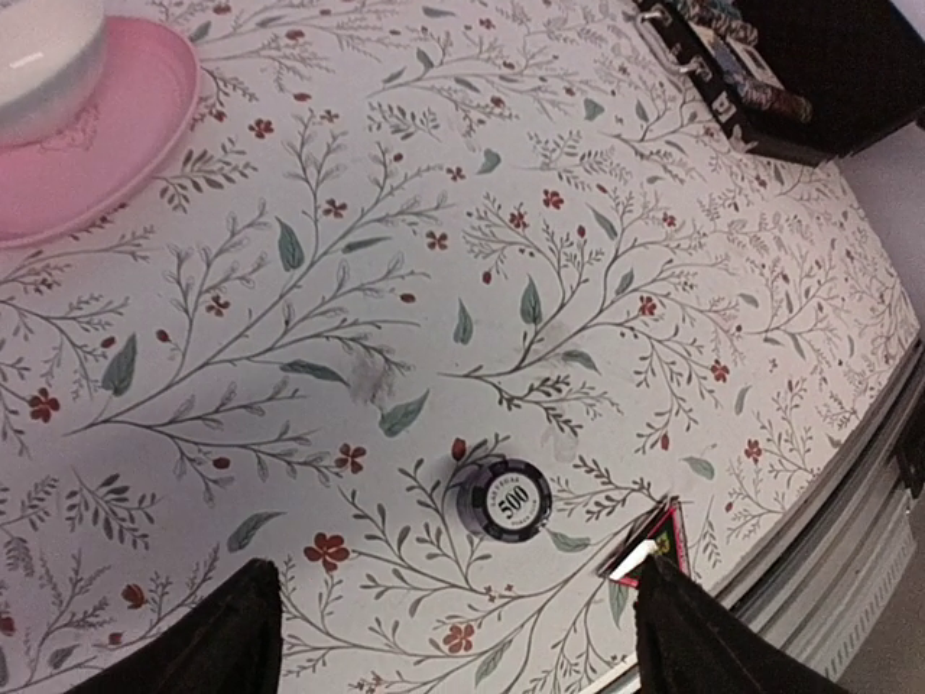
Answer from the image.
Gripper needs to go left or right to reach the pink saucer located at column 62, row 181? Reply in plain English. -> Left, I think.
Along the gripper's pointing direction, would the pink saucer located at column 62, row 181 lie beyond a 300 mm advance? Reply YES or NO. -> NO.
The pink saucer located at column 62, row 181: does the gripper go up or down in its camera picture to point straight at it? Reply in plain English. -> Direction: up.
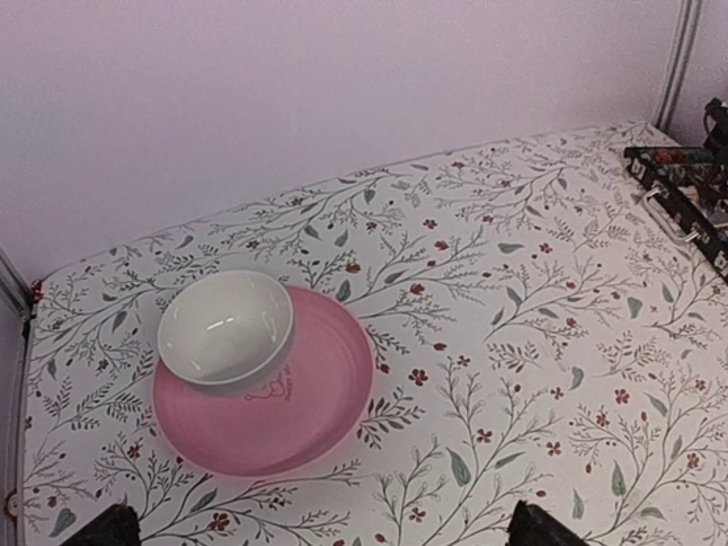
Gripper needs to go left or right to reach the pink saucer located at column 266, row 432? Reply in plain English. -> Left, I think.
Along the gripper's pointing direction, would the pink saucer located at column 266, row 432 lie beyond a 300 mm advance? Reply YES or NO. -> NO.
